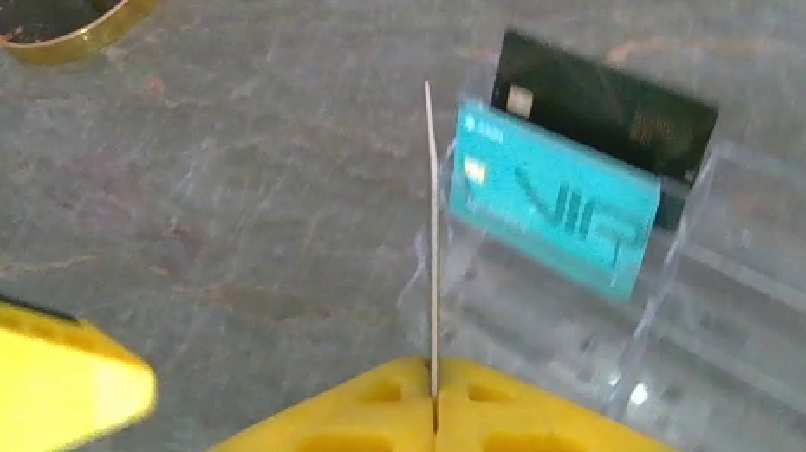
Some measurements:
the teal credit card near <555, 201> depth along approach from the jaw tips: 159mm
the dark card near <607, 123> depth along approach from the jaw tips: 163mm
the teal credit card near <555, 201> lateral offset from jaws: 45mm right
gripper lateral delta to the dark card near <607, 123>: 62mm right
